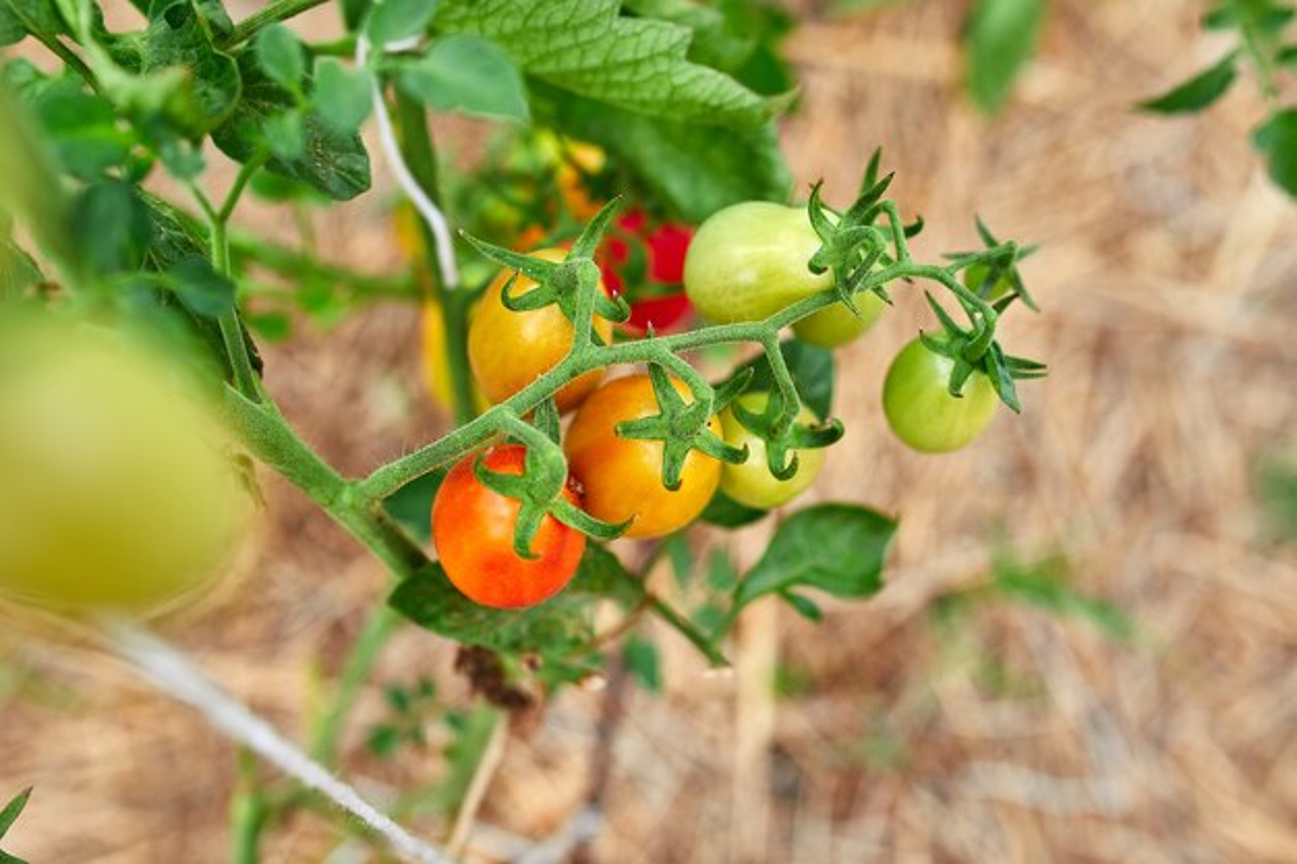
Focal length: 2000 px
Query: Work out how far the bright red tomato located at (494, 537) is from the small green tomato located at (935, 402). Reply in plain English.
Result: The bright red tomato located at (494, 537) and the small green tomato located at (935, 402) are 8 centimetres apart.
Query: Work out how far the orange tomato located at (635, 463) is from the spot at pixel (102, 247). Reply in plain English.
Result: The orange tomato located at (635, 463) and the spot at pixel (102, 247) are 10 centimetres apart.
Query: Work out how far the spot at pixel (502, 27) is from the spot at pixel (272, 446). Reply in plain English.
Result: The spot at pixel (502, 27) and the spot at pixel (272, 446) are 9 centimetres apart.
